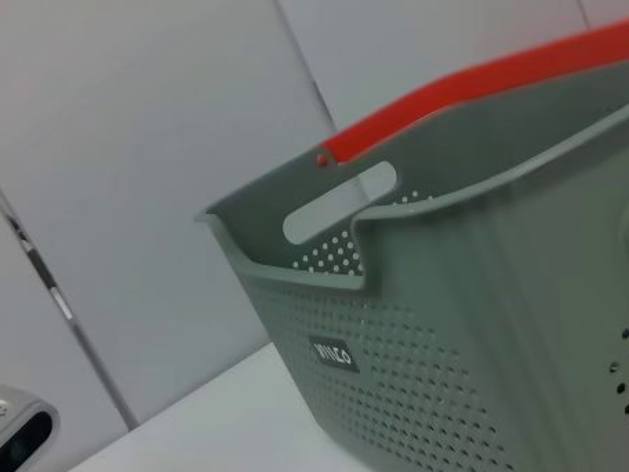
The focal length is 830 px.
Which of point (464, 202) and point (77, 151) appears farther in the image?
point (77, 151)

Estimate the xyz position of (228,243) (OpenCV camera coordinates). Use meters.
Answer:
(-0.059, 0.005, 0.570)

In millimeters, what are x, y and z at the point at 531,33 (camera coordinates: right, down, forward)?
(164, -153, 649)

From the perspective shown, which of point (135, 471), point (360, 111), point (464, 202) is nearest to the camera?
point (464, 202)

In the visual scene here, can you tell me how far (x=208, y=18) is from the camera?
880mm

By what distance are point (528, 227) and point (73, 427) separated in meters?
0.66

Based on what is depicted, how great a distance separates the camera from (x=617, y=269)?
13.37 inches

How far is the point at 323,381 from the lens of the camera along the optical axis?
0.54 meters

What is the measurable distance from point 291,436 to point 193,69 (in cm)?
40.9

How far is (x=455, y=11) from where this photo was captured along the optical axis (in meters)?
0.71

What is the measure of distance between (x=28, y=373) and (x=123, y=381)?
97 millimetres

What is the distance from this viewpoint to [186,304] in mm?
895

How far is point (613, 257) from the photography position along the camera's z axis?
13.31 inches

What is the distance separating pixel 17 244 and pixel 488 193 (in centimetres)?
62.5

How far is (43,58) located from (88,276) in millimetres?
222

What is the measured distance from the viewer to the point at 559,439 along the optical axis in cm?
35.6

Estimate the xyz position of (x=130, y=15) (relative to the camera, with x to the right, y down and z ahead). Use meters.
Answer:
(-0.187, -0.223, 0.849)

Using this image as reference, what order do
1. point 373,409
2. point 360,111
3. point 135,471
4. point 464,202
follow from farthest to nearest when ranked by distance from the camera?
point 360,111
point 135,471
point 373,409
point 464,202

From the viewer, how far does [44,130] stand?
82.8 centimetres

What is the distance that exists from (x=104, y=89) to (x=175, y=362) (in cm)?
29.7

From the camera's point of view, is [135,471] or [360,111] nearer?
[135,471]

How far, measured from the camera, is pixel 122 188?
861 mm
